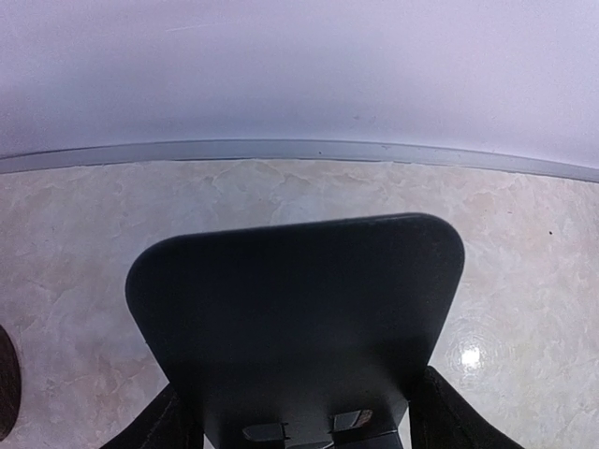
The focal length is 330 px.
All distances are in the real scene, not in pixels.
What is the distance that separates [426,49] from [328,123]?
96 mm

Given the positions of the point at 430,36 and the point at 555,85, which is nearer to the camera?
the point at 430,36

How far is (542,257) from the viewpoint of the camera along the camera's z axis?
211 mm

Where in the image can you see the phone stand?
[295,308]

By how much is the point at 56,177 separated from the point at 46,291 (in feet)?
0.318

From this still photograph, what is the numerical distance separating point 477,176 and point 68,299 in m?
0.314

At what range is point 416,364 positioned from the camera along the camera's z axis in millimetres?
75

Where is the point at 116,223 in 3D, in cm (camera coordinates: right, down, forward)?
(-12.5, -0.1, 20.1)

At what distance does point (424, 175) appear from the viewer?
23.7cm

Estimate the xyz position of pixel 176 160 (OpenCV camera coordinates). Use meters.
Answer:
(-0.091, -0.047, 0.228)

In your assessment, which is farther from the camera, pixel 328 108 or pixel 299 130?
pixel 299 130

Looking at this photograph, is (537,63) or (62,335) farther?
(537,63)

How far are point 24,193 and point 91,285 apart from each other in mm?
119

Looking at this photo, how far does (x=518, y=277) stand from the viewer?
201 mm

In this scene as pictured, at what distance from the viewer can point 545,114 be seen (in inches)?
9.11

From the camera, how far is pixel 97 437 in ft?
0.447

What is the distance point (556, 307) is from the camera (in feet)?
0.629

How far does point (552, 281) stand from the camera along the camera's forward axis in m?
0.202
